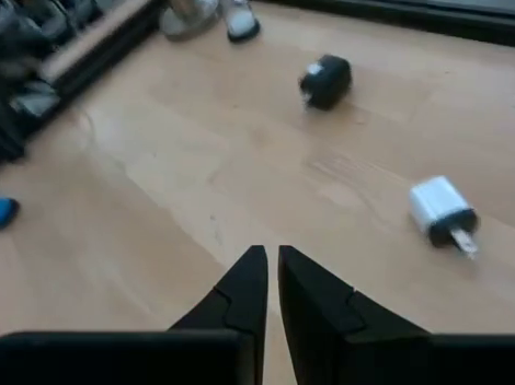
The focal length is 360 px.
The camera's distance to the white plug near (445,214) comes out to 21.1cm.
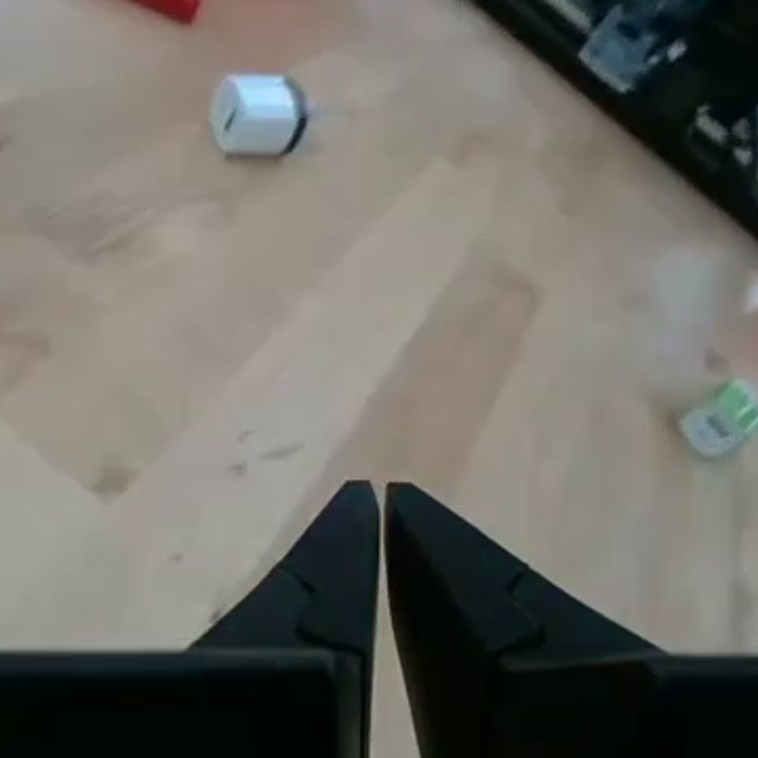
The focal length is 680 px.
The camera's distance to the white charger comes out to 29.6cm.
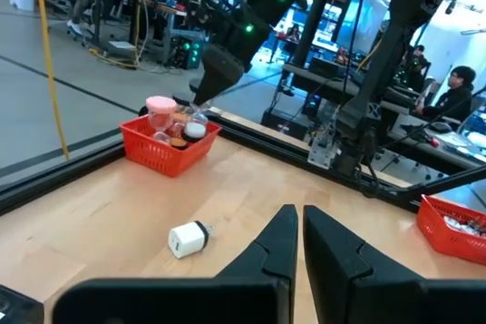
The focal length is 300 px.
The camera's distance to the white charger comes out to 32.4cm.
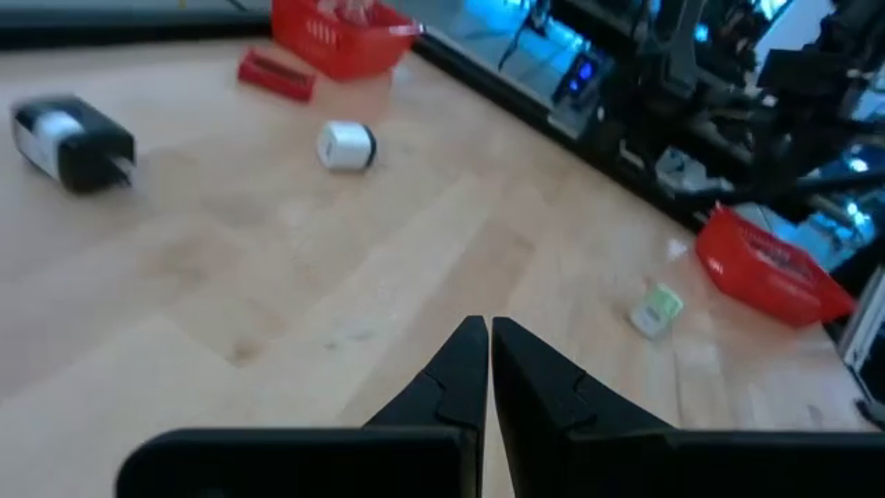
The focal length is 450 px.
The camera's distance to the white charger near (346,143) comes out to 32.4cm.
